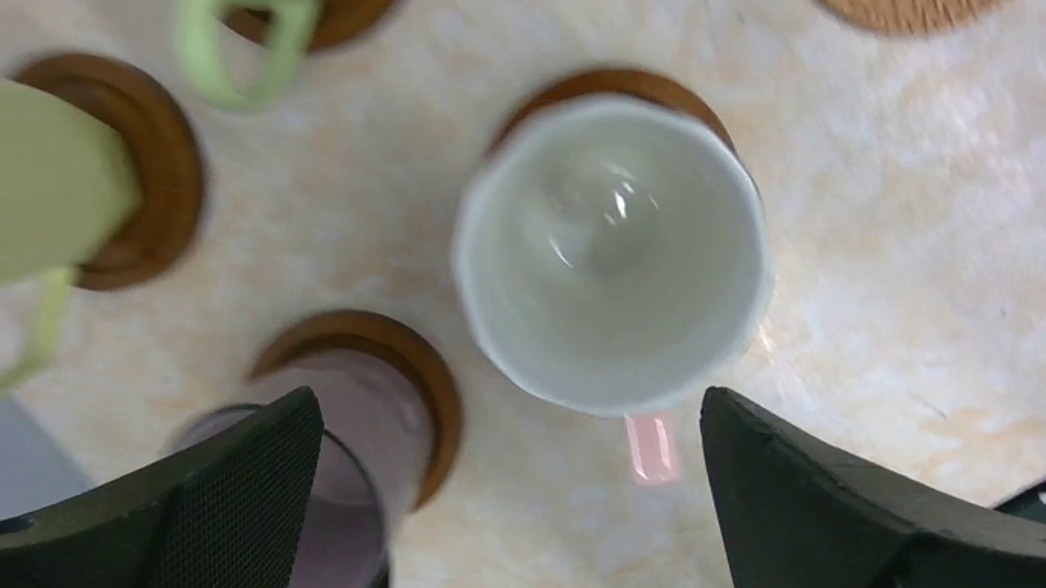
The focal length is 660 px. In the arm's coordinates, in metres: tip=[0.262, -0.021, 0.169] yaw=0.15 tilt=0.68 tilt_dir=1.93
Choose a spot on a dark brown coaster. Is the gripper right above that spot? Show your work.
Dark brown coaster: at (358, 6)
Where the gripper would land: (530, 364)
Gap right in the image ≈ -0.086 m
Gap up in the image ≈ 0.120 m
Image right, in the arm's axes = (cos(yaw), sin(yaw)) = (cos(0.15), sin(0.15)) = (0.989, 0.149)
Image up, in the arm's axes = (-sin(yaw), cos(yaw)) = (-0.149, 0.989)
Move = gap right × image right + gap up × image up = -0.086 × (0.989, 0.149) + 0.120 × (-0.149, 0.989) = (-0.103, 0.106) m
Target = tip + move = (0.262, -0.021) + (-0.103, 0.106) = (0.159, 0.085) m
Distance to move = √((-0.103)² + 0.106²) = 0.148 m
Lined up (within 0.02 m)? 0.148 ≥ 0.02, so no
